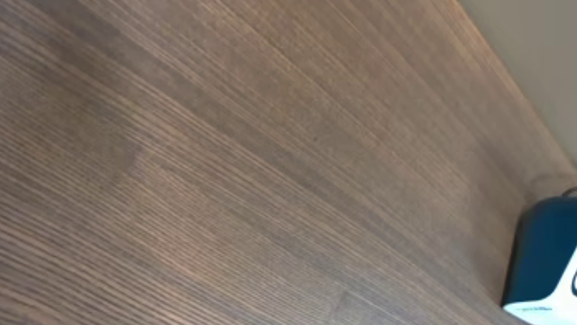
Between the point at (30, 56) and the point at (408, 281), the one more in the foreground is the point at (30, 56).
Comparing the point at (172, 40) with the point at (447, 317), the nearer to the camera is the point at (172, 40).
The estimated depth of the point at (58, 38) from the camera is 271 mm.
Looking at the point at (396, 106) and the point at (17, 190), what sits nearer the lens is the point at (17, 190).
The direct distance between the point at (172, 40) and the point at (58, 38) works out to 57 mm.
